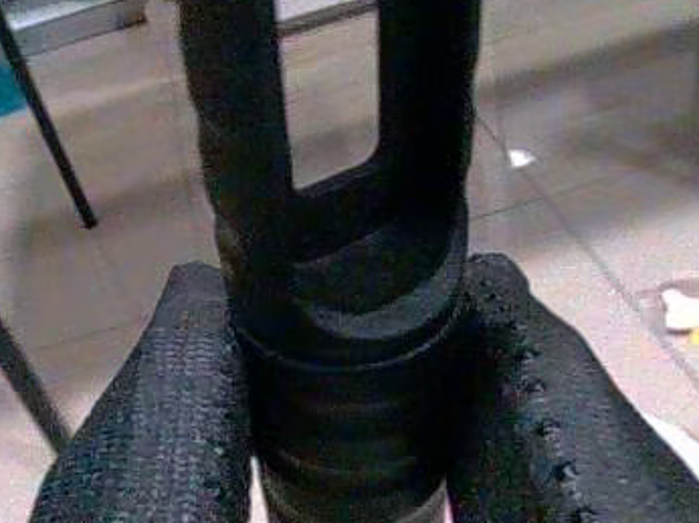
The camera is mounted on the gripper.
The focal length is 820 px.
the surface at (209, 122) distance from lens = 6cm
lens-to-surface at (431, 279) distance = 8cm
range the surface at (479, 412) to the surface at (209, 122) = 4cm
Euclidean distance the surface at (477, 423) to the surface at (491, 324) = 1cm
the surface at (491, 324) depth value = 8cm
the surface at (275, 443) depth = 8cm
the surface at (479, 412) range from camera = 8cm
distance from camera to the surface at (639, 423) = 7cm
